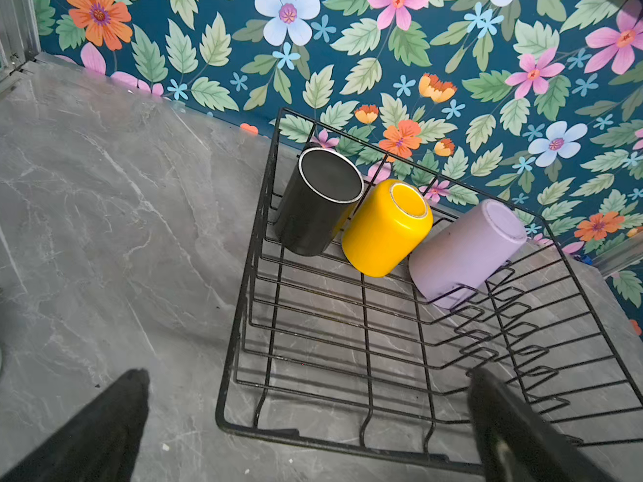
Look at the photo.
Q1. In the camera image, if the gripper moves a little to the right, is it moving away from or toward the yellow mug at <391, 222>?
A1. toward

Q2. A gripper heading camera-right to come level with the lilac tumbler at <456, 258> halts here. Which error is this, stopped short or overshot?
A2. stopped short

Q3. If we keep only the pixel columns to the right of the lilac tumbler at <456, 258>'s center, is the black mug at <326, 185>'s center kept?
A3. no

